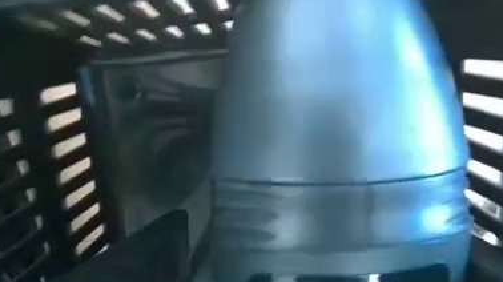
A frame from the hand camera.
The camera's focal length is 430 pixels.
**Image question: is the dark roll-on bottle up or down from the rounded grey cap located at [338, 111]?
[A] up [B] down**
B

**which way must the rounded grey cap located at [338, 111] travel sideways to end up centred in the photo?
[A] right [B] left**
B

